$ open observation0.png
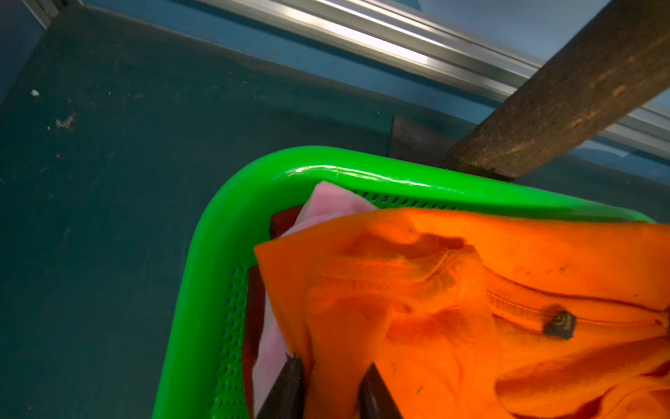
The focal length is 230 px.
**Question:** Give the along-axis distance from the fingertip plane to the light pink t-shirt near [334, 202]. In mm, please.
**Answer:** 58

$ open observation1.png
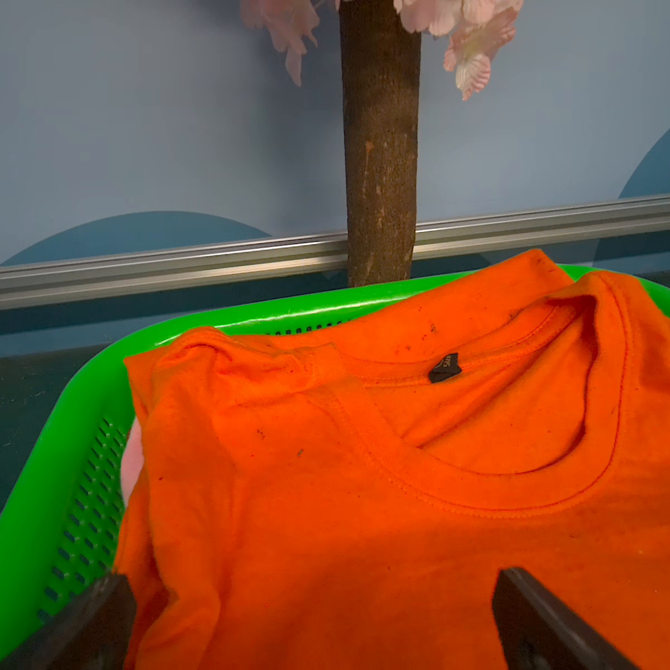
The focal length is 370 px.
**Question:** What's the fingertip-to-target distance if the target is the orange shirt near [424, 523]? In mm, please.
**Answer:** 76

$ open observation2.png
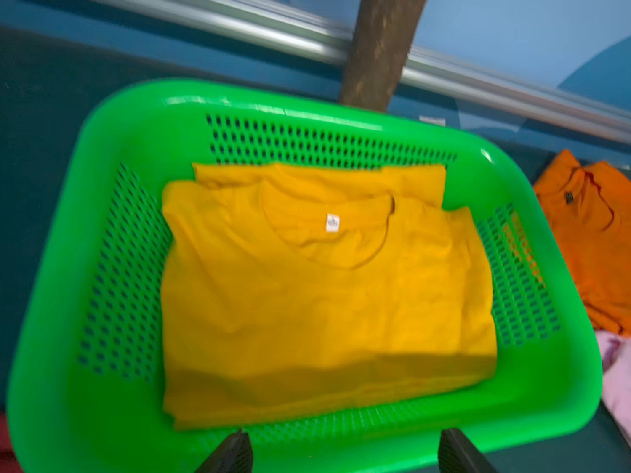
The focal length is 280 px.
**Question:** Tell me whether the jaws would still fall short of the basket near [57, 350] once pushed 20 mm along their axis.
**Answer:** Yes

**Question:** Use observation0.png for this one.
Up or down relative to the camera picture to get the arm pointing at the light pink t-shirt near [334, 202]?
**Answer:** up

